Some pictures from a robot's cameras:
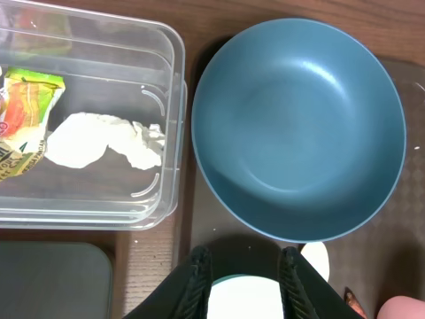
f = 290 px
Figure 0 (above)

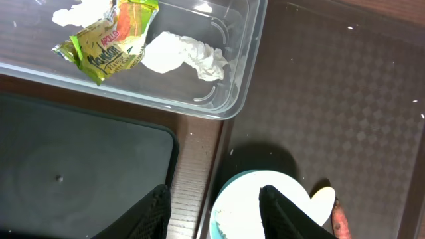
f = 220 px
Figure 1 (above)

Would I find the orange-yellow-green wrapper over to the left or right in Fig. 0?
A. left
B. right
A
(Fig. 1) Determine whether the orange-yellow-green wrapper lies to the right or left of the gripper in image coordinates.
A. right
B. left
B
